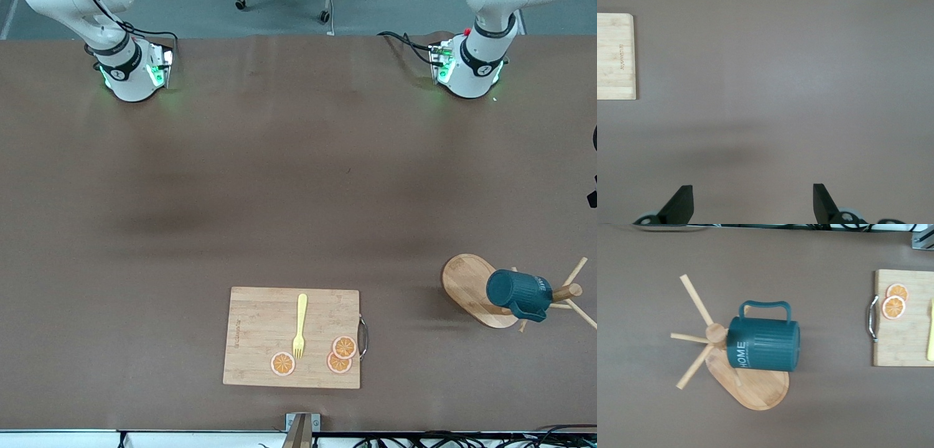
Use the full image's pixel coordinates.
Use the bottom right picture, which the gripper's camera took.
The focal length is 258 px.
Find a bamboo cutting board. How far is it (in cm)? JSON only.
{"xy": [909, 346], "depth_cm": 64.0}
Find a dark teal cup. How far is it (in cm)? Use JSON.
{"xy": [765, 344], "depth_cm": 35.9}
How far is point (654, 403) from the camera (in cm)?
59.1
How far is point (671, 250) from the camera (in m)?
0.583
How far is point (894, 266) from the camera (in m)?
0.643
